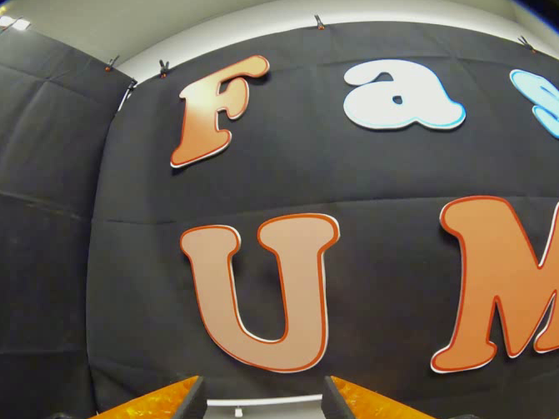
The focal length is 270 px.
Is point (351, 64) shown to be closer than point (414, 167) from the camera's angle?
No

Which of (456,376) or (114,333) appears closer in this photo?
(456,376)

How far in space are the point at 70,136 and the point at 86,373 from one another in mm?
775

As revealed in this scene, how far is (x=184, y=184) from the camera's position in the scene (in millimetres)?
601

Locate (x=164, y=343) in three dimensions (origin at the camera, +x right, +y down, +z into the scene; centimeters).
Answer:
(-26.3, 34.1, 49.3)

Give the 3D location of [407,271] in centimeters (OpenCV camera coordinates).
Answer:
(20.6, 10.4, 37.9)

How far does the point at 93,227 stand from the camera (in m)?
0.611

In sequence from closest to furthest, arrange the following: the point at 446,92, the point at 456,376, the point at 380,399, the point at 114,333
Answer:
the point at 380,399, the point at 456,376, the point at 446,92, the point at 114,333

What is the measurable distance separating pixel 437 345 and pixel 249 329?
1.148 ft

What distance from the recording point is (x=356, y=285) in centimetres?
40.4

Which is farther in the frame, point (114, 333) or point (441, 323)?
point (114, 333)

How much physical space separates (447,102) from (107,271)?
35.84 inches

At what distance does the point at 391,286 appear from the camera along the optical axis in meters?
0.382

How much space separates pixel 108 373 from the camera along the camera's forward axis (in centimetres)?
46.6

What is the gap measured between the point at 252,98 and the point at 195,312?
58.9 centimetres

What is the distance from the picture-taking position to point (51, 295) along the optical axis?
44.2 cm

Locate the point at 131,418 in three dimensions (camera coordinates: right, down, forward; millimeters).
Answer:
(-60, 93, 62)

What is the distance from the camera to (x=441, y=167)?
404mm

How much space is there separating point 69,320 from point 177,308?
32.7 centimetres

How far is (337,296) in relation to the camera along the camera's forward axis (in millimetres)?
410

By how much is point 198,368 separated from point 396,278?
1.526 ft

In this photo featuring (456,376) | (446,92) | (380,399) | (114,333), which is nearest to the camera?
(380,399)

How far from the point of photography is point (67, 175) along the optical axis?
562 millimetres
